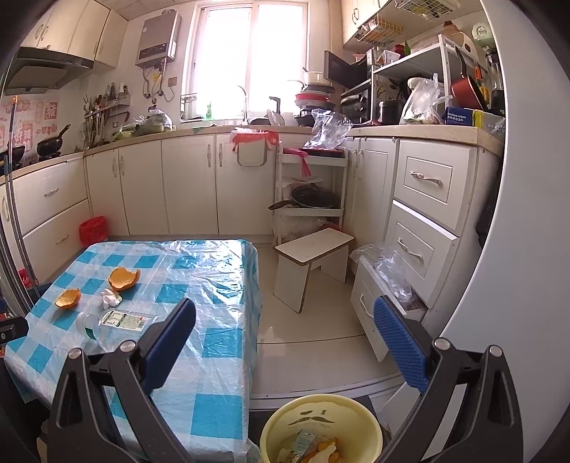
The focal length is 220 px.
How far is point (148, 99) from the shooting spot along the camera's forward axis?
138.2 centimetres

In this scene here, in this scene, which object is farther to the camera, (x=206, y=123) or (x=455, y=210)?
(x=206, y=123)

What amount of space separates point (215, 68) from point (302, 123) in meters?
0.992

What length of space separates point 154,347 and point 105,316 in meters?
0.251

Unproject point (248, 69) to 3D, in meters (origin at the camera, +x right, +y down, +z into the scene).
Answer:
(-0.314, -1.463, 1.454)

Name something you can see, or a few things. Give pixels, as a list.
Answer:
- yellow bin [321,427]
- white stool [314,264]
- open bottom drawer [388,296]

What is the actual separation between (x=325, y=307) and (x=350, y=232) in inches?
16.27

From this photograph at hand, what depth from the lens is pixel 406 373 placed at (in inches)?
2.63

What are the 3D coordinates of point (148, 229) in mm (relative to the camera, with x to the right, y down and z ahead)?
(-994, -66, 1371)

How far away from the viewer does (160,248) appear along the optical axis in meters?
0.508

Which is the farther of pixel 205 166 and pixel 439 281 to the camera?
pixel 205 166

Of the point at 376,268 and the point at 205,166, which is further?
the point at 205,166

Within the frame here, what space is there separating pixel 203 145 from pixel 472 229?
53.44 inches

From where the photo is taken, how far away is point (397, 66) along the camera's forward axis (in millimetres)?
744

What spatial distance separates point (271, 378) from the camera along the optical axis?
622 mm

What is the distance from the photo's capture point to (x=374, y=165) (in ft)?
2.697

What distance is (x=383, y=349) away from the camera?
572 mm

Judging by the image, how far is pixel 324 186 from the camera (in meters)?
1.315
